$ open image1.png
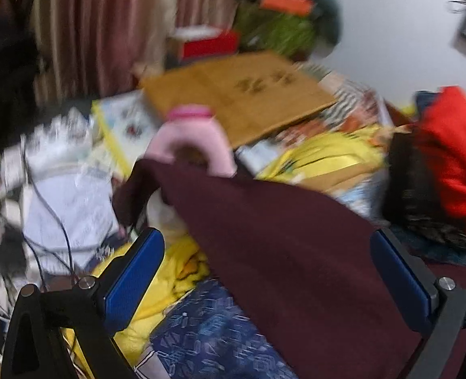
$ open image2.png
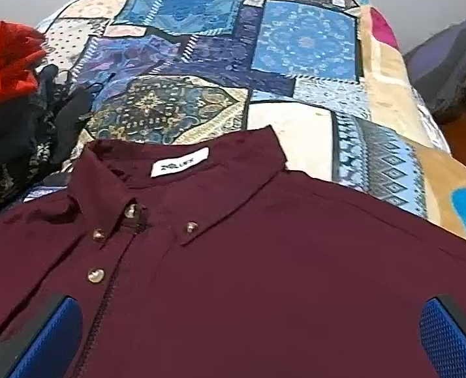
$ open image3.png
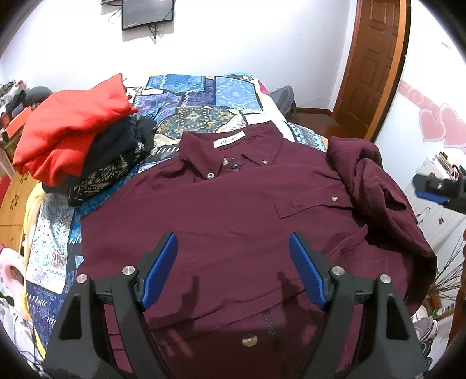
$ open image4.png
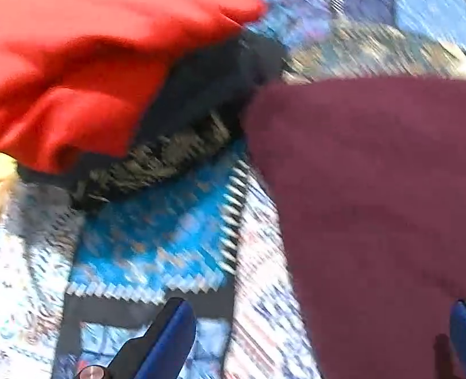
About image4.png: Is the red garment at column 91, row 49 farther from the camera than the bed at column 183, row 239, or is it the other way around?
the bed

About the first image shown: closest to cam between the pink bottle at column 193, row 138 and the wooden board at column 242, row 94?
the pink bottle

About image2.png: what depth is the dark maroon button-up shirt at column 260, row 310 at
about 21.5 centimetres

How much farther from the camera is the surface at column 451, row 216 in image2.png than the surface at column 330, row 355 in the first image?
13.2 centimetres

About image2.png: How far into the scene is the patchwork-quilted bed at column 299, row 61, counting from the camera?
about 70.2 centimetres

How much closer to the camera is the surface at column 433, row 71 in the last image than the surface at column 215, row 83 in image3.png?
36.1 centimetres

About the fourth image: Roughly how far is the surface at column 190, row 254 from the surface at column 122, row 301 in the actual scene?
about 7.8 centimetres

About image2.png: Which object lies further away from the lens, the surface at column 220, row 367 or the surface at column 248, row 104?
the surface at column 248, row 104

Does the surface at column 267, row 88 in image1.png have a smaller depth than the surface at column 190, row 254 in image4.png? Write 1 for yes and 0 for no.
0

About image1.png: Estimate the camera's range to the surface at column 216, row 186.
about 31.2 centimetres

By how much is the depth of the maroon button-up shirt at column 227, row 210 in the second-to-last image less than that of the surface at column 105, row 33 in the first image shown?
73.7 centimetres

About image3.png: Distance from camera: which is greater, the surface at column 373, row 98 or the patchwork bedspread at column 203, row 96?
the surface at column 373, row 98

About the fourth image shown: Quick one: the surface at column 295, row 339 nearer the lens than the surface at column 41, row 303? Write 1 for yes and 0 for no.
1

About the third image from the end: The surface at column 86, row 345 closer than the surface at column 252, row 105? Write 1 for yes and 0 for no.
1

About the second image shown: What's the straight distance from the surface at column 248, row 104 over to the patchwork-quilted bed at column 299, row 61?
about 31.7 centimetres

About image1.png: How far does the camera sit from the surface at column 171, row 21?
about 114.7 centimetres

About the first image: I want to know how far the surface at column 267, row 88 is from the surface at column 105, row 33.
about 97.9 centimetres

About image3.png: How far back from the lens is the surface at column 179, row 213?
about 22.8 centimetres

